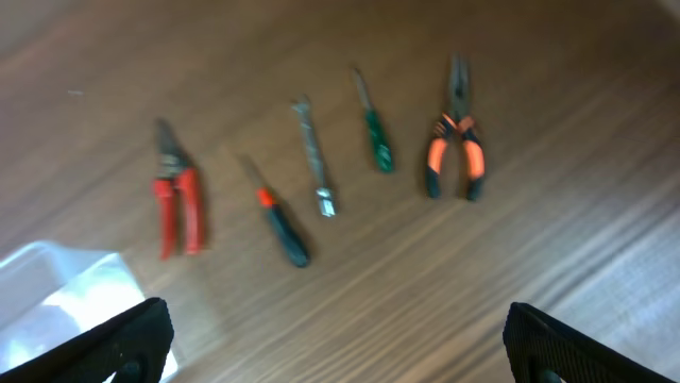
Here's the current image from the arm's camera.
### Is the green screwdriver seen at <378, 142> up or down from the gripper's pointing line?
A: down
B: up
A

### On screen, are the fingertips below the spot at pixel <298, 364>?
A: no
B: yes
A

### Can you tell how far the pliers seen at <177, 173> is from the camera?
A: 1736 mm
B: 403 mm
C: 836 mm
B

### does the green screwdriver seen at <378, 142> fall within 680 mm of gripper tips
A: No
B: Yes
B

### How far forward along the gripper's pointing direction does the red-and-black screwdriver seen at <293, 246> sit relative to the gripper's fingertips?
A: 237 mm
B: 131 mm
A

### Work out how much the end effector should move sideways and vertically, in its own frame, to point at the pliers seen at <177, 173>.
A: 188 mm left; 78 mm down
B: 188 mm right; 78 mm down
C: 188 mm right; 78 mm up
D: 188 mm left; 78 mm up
A

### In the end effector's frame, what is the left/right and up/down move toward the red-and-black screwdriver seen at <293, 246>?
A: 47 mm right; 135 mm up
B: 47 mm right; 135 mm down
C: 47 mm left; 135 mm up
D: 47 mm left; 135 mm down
D

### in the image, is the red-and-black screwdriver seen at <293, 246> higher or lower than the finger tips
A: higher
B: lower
A

